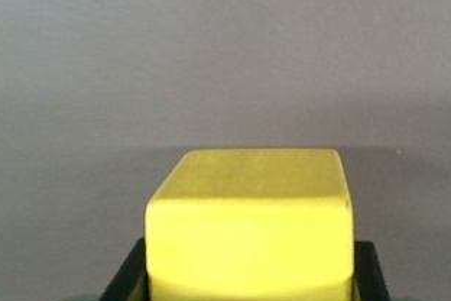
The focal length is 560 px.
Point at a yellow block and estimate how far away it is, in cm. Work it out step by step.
Pixel: (249, 226)
Edges: (149, 269), (351, 269)
Size in the image = 351 − 149 = 202 px
Physical size ≈ 4.7 cm
Depth = focal length × physical size ÷ size in the image = 560 × 4.7 ÷ 202 = 13.0 cm
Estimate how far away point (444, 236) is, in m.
0.217
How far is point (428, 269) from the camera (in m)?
0.218
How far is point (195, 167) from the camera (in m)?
0.166
